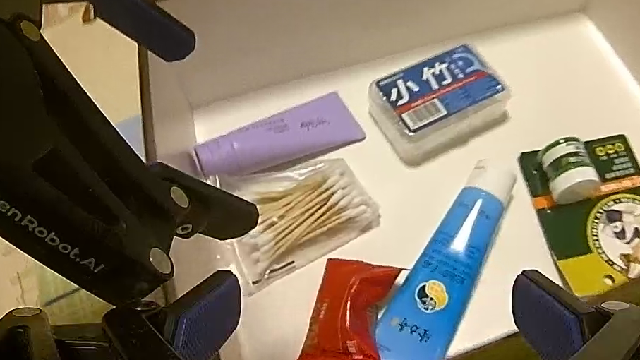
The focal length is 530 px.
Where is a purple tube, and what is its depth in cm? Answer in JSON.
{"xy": [281, 135], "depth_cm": 34.4}
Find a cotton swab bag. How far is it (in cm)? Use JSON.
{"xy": [301, 219], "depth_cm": 31.4}
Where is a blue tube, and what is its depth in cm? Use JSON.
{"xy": [447, 263], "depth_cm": 29.2}
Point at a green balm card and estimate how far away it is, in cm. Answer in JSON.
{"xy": [605, 219], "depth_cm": 31.9}
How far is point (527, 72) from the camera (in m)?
0.391
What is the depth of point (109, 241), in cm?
11.2
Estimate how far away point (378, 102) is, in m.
0.353
